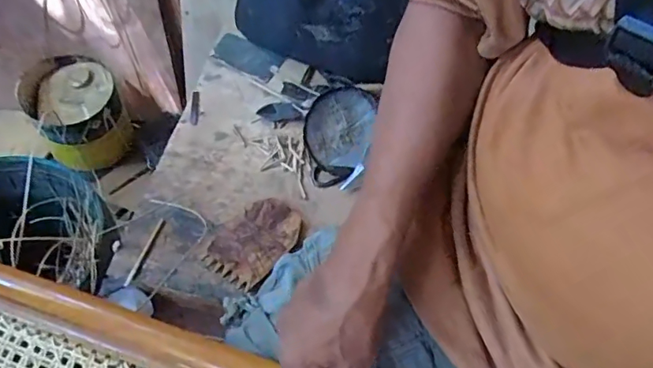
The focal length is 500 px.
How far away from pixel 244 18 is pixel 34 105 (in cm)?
48.8

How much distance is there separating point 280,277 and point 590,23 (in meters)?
0.312

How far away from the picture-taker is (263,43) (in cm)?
67.1

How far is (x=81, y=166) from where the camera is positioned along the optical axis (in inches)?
37.80

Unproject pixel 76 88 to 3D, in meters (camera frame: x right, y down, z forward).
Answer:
(-0.457, -0.173, 0.910)

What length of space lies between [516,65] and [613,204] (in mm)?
122

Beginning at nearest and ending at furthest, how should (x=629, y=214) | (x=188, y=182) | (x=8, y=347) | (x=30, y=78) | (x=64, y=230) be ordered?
(x=629, y=214)
(x=8, y=347)
(x=188, y=182)
(x=64, y=230)
(x=30, y=78)

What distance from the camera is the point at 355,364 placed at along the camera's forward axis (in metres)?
0.323

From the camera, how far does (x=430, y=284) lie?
14.87 inches

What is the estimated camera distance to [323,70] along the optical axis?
65.0 cm

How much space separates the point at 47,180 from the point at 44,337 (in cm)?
29.2

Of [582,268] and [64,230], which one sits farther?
[64,230]

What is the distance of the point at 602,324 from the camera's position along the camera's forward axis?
268 millimetres

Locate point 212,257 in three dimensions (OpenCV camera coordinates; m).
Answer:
(-0.119, 0.077, 0.520)

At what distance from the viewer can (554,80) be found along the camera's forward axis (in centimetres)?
29.1

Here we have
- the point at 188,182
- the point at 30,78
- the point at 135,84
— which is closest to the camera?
the point at 188,182

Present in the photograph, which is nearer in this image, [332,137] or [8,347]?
[8,347]

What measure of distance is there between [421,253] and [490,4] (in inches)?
7.15

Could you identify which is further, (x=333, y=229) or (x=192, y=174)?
(x=192, y=174)

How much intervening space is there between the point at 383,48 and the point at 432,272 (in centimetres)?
32.9

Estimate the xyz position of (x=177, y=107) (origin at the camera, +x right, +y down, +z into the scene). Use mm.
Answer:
(-312, -160, 1047)

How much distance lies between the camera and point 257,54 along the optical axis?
26.73 inches

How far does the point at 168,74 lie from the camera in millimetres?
1004
